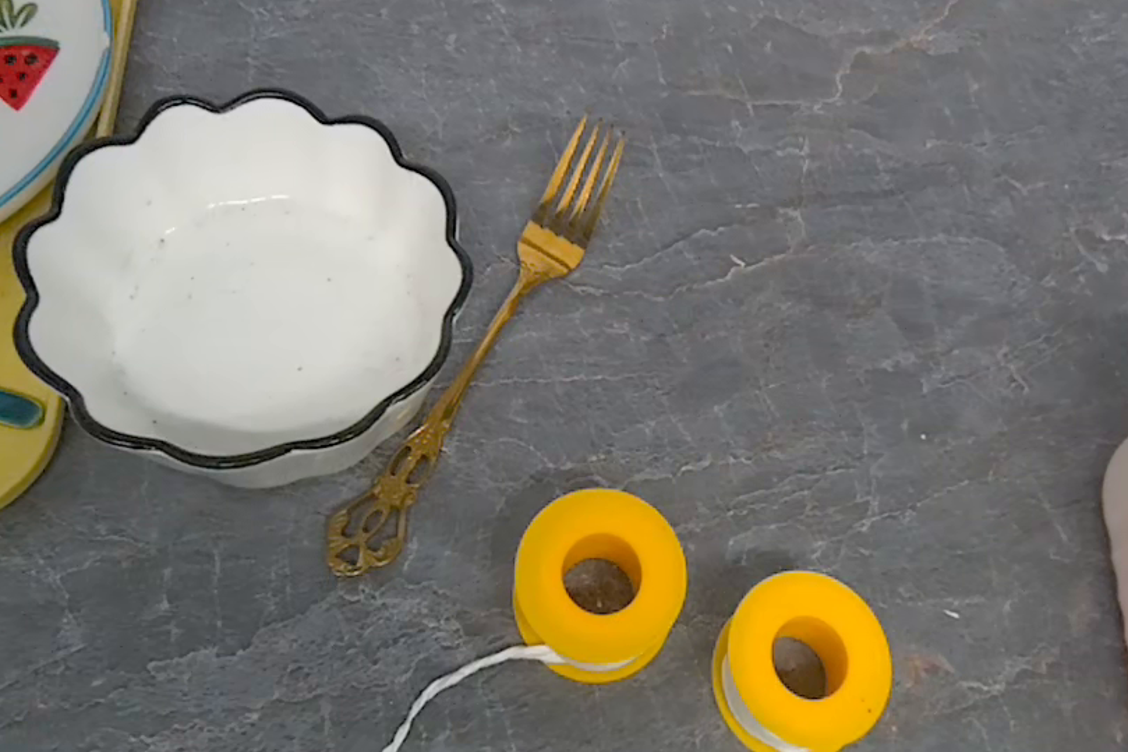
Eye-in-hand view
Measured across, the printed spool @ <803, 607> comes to fifty-eight millimetres.
